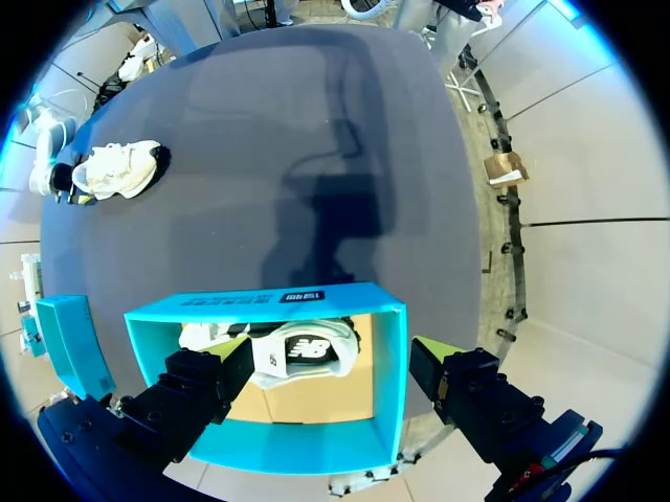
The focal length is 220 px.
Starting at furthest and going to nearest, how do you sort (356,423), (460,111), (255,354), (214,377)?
(460,111)
(356,423)
(255,354)
(214,377)

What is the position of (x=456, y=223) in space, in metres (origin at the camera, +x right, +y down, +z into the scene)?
(0.231, -0.061, 0.366)

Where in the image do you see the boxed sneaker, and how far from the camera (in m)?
(305, 350), 0.307 m

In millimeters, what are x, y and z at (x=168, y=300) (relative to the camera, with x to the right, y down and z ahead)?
(-272, 74, 284)

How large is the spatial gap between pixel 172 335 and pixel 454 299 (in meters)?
0.530

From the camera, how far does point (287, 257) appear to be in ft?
1.145

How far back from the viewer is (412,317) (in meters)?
0.368

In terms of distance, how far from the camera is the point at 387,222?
35.7 centimetres

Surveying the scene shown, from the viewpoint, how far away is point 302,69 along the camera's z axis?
0.334 m

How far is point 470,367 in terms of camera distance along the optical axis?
64 millimetres

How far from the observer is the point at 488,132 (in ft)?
3.834

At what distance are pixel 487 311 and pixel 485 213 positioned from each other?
2.158 ft

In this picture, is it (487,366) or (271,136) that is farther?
(271,136)

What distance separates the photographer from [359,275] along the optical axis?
0.357 meters

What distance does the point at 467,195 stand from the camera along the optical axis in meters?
0.366

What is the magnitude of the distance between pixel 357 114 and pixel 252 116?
0.639 ft

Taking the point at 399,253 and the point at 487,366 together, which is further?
the point at 399,253

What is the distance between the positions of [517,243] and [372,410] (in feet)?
5.119
